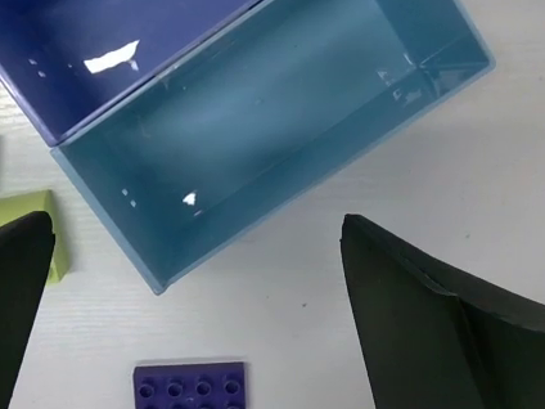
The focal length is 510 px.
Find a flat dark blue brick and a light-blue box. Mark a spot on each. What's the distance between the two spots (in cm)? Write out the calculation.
Flat dark blue brick: at (188, 392), depth ≈ 29.1 cm
Light-blue box: at (305, 99), depth ≈ 26.9 cm
Difference in the image plane ≈ 17.9 cm
Depth difference = 29.1 - 26.9 = 2.2 cm
Total distance = √(difference in the image plane² + depth difference²) = √(17.9² + 2.2²) = 18.0 cm
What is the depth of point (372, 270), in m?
0.121
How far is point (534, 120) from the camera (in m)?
0.275
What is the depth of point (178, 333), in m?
0.289
